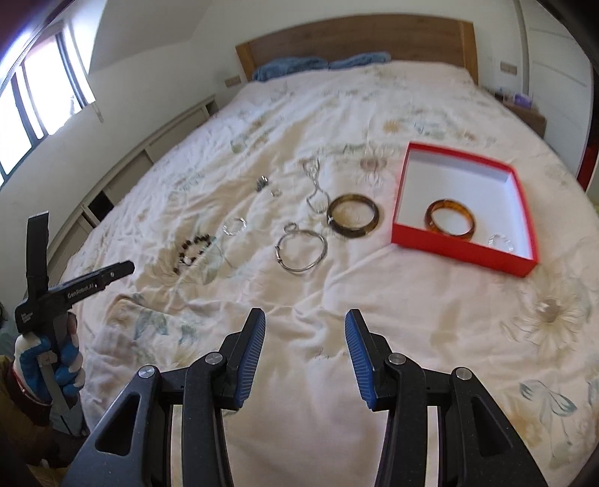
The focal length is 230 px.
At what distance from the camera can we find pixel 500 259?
199mm

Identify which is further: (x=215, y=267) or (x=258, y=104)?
(x=258, y=104)

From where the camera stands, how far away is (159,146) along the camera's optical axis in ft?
4.568

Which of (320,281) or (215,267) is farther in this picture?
(215,267)

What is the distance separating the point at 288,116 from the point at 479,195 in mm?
689

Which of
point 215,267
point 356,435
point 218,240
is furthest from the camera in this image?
point 218,240

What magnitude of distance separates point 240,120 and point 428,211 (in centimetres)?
91.7

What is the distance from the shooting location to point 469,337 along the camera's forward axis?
0.182m

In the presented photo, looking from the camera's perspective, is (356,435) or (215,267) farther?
(215,267)

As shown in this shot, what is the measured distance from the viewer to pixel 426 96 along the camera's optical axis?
655 millimetres

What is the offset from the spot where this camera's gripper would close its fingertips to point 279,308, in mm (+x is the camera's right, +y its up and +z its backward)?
(-31, -26, -139)

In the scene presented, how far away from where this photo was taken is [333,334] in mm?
230

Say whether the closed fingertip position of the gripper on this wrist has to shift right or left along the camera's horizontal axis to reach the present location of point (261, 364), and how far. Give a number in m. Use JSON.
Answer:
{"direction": "left", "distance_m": 0.047}

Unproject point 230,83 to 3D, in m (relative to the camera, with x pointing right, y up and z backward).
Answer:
(-0.696, 1.612, -1.638)

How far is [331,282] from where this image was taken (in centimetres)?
27.4

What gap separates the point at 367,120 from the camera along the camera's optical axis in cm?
54.2

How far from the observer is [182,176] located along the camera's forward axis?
0.629 meters

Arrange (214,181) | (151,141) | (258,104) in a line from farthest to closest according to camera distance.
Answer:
(151,141), (258,104), (214,181)

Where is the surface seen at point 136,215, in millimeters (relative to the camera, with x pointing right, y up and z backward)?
(-508, 122, -555)

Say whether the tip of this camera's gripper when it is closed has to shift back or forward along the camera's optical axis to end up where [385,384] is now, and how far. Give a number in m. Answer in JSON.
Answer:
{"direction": "back", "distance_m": 0.061}

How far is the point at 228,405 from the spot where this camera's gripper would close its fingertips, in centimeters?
7.3

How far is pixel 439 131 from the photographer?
1.426 feet

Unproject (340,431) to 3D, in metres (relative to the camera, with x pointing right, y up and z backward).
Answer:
(0.031, -0.157, -0.160)

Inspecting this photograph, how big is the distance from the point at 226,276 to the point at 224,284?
15 mm

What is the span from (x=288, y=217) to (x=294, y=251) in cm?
7.4

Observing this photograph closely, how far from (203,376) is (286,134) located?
59.4 cm

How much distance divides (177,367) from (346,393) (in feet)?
0.655
